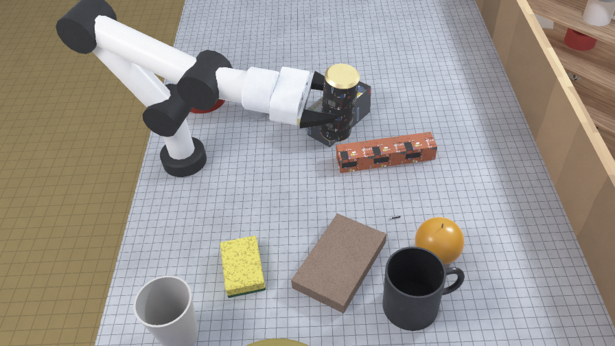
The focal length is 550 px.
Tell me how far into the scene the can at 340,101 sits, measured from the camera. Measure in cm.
approximately 83.4 cm
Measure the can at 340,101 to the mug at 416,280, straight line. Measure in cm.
approximately 31.5 cm
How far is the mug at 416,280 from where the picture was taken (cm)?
approximately 88.9 cm
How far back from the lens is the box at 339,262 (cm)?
approximately 90.3 cm
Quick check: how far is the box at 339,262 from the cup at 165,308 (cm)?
approximately 28.4 cm
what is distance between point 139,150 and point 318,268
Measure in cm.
approximately 156.6 cm
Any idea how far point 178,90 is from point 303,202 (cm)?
approximately 31.1 cm
